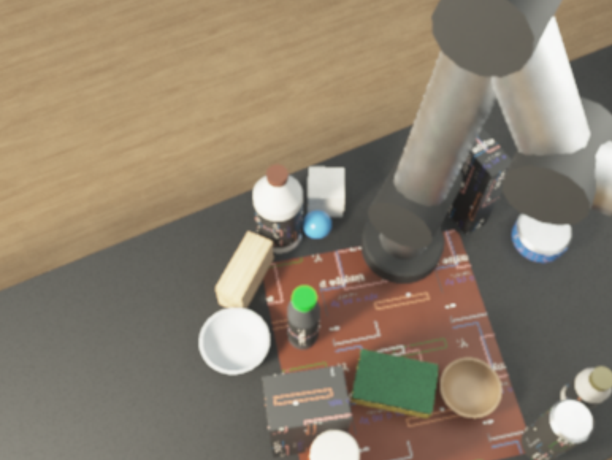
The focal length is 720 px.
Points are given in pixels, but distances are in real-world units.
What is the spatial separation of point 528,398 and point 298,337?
338 mm

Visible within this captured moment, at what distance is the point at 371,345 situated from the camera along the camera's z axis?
103.1cm

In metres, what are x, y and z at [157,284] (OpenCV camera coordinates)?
(-0.221, 0.082, 1.074)

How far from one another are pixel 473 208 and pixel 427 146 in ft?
0.902

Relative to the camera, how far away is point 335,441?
2.745ft

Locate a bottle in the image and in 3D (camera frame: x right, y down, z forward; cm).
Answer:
[303, 318], at (-0.3, 11.5, 93.1)

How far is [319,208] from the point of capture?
1115 millimetres

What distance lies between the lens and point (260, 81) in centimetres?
226.2

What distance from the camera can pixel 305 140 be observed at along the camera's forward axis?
7.076 feet

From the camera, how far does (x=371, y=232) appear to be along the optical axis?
1081 millimetres

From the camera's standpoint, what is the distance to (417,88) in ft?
7.415

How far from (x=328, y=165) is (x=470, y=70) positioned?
528mm

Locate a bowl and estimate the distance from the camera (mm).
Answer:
[233,340], 1029 mm

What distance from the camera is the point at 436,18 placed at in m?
0.639

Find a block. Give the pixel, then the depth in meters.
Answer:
[244,272], 1.023 meters

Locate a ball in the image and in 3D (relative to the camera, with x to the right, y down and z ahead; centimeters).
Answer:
(317, 224), at (1.8, -0.8, 108.1)

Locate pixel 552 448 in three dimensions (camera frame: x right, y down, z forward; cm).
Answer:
(30.9, 27.3, 88.0)
